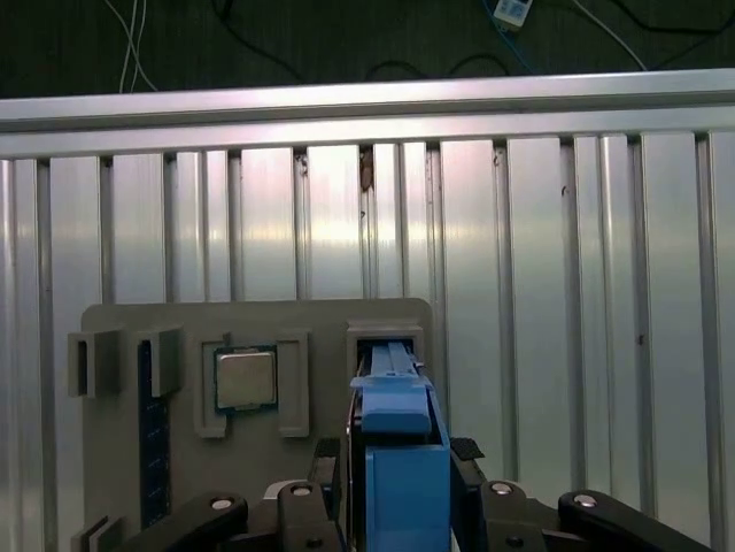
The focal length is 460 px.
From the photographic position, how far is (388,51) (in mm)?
1115

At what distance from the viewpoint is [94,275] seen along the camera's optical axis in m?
0.277

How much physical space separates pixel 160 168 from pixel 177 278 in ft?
0.225

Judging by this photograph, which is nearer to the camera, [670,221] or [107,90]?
[670,221]

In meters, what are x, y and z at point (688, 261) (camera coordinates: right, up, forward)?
(0.192, 0.012, 0.268)

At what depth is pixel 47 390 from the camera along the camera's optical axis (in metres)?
0.277

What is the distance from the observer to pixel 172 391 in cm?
26.5

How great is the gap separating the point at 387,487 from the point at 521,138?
0.230 metres

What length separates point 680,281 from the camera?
268 mm

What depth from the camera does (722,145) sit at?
10.55 inches

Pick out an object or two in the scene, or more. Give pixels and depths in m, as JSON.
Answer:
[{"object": "grey holder tray", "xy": [311, 323], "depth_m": 0.263}, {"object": "disk", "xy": [396, 397], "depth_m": 0.120}]

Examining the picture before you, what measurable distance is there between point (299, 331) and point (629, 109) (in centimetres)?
23.8

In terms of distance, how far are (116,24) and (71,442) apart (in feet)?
4.046

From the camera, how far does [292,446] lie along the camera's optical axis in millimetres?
262

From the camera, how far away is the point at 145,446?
0.243 meters

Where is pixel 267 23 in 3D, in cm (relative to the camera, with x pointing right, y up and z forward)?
(-24.3, 64.0, 112.5)

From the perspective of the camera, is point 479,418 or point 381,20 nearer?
point 479,418

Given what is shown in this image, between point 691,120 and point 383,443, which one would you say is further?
point 691,120
